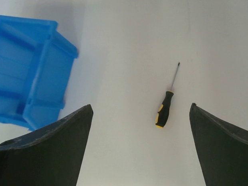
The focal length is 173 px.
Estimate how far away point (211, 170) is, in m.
0.102
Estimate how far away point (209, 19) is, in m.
0.422
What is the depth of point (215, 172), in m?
0.097
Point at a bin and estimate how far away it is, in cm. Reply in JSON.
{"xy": [47, 73], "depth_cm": 36.6}
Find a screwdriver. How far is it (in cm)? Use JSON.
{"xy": [167, 105], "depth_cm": 37.5}
